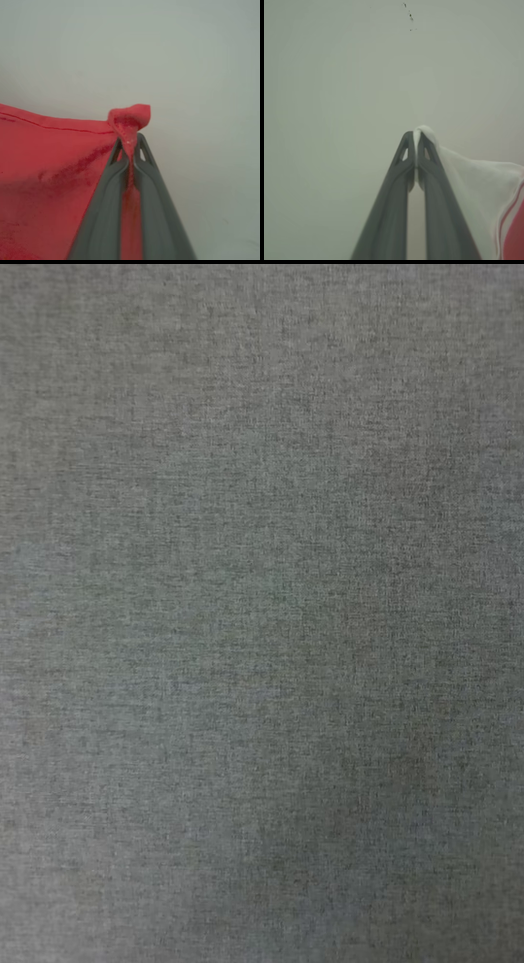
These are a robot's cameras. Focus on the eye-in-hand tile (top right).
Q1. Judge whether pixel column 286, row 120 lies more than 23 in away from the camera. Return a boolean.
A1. False

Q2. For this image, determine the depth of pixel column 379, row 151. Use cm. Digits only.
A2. 32.9

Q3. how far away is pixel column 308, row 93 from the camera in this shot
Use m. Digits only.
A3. 0.344

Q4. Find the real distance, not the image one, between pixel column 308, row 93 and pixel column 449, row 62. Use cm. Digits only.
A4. 26.0

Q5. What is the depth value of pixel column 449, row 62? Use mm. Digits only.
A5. 315

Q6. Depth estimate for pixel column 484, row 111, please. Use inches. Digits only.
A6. 14.0

